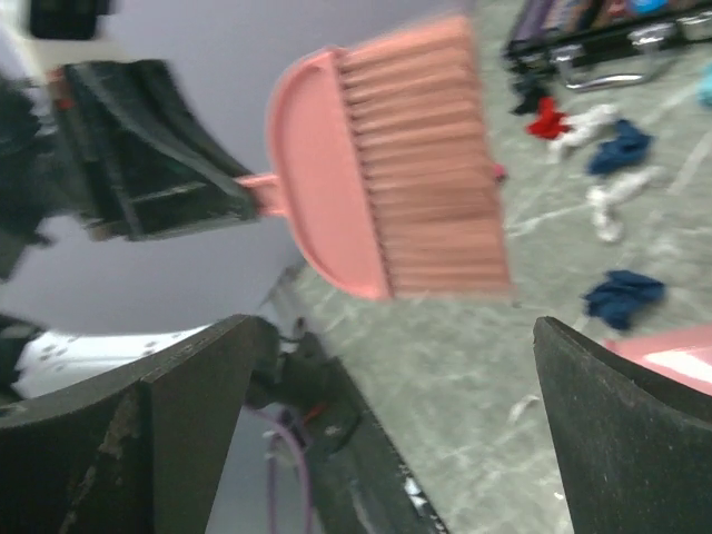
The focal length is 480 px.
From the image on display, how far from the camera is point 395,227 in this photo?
23.0 cm

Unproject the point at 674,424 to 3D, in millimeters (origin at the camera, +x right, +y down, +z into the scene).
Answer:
(46, 23, 65)

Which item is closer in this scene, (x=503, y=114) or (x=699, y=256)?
(x=699, y=256)

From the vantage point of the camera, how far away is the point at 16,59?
2.081 ft

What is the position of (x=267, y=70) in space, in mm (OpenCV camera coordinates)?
(-130, -293, 735)

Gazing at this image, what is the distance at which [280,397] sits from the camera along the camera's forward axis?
1.889 ft

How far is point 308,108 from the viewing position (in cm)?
22.9

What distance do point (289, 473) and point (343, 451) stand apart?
0.103 metres

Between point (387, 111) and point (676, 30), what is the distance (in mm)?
350

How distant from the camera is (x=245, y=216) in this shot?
276mm

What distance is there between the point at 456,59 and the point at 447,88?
0.037 ft

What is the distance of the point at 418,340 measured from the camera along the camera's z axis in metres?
0.527

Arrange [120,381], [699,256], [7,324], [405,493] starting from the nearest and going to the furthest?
[120,381]
[699,256]
[405,493]
[7,324]

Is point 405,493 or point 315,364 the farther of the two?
point 315,364

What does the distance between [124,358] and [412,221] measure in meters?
0.417

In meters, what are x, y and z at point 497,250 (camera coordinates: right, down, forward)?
(0.063, -0.007, 0.209)

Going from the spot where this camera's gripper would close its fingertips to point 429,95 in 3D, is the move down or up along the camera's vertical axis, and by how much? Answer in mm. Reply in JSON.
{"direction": "up", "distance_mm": 89}

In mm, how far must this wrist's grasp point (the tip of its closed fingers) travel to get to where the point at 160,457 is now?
72

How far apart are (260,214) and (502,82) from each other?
46.5 centimetres

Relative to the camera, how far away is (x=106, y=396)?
0.293 ft

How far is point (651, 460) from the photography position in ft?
0.231

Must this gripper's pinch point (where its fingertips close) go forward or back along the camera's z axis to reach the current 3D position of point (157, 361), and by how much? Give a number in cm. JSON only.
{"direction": "back", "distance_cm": 4.0}

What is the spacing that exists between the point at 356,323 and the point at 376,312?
0.133 feet

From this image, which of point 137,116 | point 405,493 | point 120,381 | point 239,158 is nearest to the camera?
point 120,381

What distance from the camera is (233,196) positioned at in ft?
0.901

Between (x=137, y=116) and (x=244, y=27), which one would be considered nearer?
(x=137, y=116)

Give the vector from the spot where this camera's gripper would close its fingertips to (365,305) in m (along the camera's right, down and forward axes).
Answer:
(0.003, 0.032, 0.488)
